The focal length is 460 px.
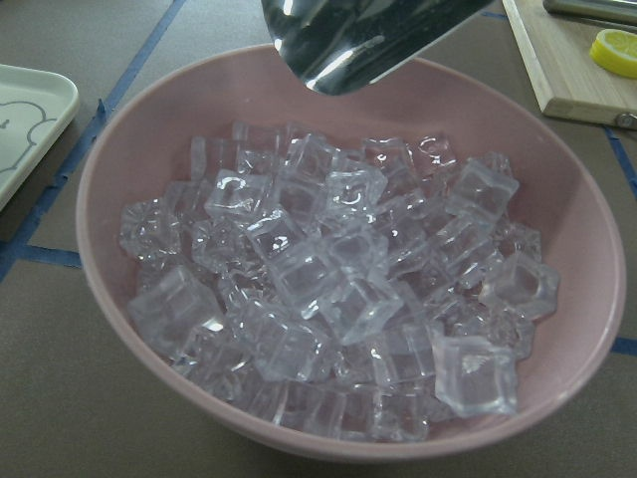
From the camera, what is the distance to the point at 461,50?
45.0 cm

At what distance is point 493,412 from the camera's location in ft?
0.499

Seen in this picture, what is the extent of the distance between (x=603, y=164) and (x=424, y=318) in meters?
0.265

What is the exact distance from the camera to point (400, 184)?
236 millimetres

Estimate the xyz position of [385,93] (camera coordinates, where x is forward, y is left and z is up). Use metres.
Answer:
(0.243, -0.035, 0.078)

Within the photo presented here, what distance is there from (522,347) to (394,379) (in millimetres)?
53

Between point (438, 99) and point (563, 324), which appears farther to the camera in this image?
point (438, 99)

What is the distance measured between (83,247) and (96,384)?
0.097 meters

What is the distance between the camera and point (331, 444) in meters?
0.120

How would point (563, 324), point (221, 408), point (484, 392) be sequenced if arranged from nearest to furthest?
1. point (221, 408)
2. point (484, 392)
3. point (563, 324)

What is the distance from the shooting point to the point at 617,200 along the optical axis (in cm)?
33.7

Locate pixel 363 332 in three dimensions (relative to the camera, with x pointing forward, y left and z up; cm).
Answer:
(17.8, -1.7, -3.5)

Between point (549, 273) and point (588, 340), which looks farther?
point (549, 273)

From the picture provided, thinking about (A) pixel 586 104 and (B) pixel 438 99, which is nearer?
(B) pixel 438 99

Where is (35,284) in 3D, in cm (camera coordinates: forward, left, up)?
(24.2, 14.9, -2.2)

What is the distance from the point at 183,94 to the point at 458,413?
182mm

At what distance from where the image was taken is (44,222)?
0.878ft

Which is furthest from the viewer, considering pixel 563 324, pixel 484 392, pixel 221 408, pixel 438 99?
pixel 438 99

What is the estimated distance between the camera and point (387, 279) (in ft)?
0.673

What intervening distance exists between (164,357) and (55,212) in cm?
16.7

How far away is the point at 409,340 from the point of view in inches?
6.88

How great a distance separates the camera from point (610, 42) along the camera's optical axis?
42.6 cm

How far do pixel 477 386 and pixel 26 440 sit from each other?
0.186 meters
